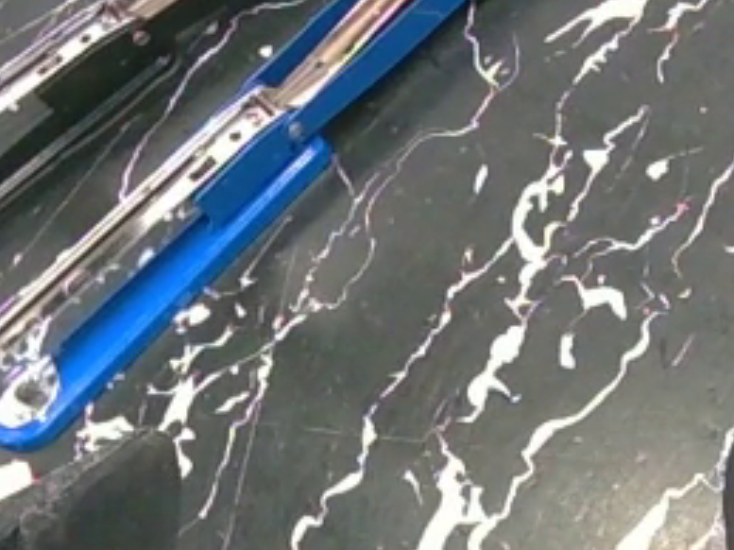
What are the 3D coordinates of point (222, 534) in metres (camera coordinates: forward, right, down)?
(0.361, -0.045, 0.083)

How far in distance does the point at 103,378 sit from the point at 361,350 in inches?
3.57

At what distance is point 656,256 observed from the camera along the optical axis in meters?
0.349

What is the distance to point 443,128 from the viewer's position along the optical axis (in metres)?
0.391

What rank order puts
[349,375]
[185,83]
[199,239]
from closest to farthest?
[349,375], [199,239], [185,83]

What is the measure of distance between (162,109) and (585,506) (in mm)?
219

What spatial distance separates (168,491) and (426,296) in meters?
0.225

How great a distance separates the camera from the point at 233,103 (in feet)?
1.268

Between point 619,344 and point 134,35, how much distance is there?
0.676 ft

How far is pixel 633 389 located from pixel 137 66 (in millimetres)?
219

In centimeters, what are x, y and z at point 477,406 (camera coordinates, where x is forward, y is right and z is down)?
(35.0, 3.5, 4.2)

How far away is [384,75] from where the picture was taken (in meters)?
0.394

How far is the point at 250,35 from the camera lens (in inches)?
17.02

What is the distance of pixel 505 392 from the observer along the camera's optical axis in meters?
0.348

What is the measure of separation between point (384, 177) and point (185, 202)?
0.067 meters

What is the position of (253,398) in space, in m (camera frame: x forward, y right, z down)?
(0.375, -0.037, 0.041)

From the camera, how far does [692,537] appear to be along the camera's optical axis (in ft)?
1.028

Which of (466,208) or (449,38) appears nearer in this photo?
(466,208)

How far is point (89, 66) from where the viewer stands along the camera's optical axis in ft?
1.366

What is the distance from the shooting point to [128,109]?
43.1cm

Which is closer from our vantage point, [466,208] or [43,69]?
[466,208]

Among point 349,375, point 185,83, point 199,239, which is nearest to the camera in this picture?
point 349,375
